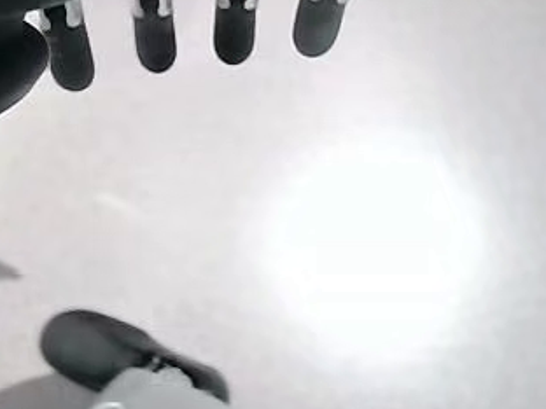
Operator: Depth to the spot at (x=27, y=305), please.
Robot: 17.9 in
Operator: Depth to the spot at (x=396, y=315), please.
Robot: 19.4 in
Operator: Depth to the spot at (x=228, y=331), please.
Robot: 18.7 in
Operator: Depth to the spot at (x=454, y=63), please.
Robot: 20.2 in
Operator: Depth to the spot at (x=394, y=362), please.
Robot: 19.4 in
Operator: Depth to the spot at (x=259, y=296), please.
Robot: 18.9 in
